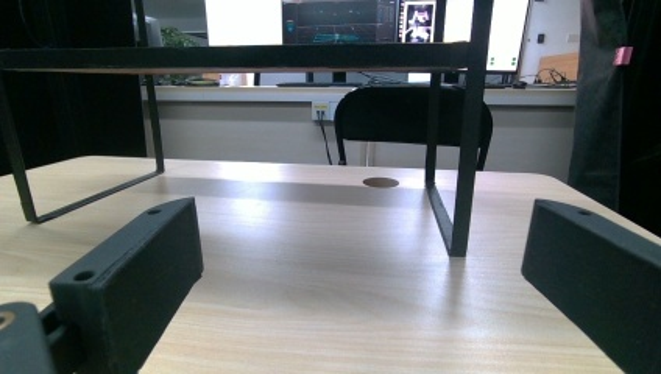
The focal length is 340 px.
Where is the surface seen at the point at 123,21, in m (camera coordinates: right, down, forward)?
(-0.835, -0.673, 1.367)

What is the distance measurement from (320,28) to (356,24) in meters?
0.193

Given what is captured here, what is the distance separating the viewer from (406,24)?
5.673ft

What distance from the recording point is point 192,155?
5.007ft

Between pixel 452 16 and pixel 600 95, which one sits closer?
pixel 600 95

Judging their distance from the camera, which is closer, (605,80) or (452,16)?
(605,80)

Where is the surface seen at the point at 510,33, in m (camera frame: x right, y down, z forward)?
(0.874, -0.741, 1.627)

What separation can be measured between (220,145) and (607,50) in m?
1.400

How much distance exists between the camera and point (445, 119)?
2.689 ft

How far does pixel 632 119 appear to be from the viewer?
0.969 m

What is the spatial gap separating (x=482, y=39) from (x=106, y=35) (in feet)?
5.321

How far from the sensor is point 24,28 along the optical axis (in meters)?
1.268

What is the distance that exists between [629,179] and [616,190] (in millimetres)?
53

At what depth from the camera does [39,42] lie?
1.278 m

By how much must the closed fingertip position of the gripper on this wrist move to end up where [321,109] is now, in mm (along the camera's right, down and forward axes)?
(-39, -311, 1235)

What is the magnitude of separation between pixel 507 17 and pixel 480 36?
1814mm

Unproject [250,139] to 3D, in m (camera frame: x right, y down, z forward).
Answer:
(-0.335, -0.200, 1.435)

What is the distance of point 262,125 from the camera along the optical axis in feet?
4.609

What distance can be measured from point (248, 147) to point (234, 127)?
10.3cm

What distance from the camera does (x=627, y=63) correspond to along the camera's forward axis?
93.6cm

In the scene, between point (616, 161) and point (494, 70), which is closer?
point (616, 161)

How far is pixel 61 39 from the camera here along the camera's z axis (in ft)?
4.273

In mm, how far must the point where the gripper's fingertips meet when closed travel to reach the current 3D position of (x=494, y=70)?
1877
